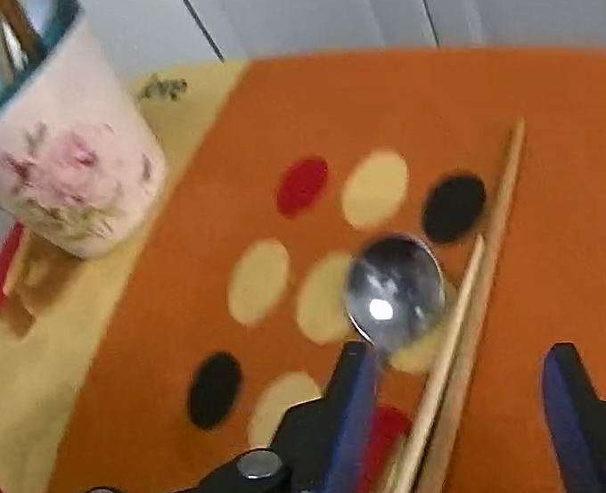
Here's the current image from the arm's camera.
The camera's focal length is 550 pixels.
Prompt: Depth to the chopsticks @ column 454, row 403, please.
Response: 178 mm.

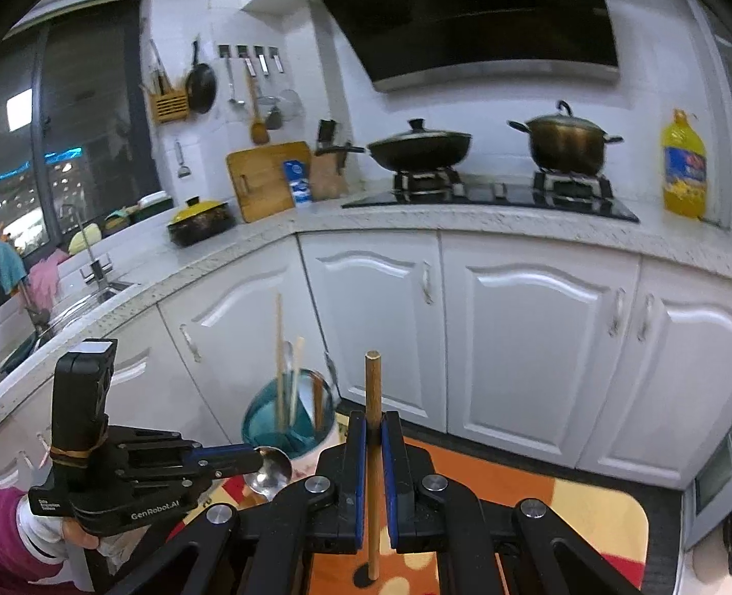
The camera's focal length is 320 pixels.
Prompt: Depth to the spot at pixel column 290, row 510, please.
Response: 63 mm.

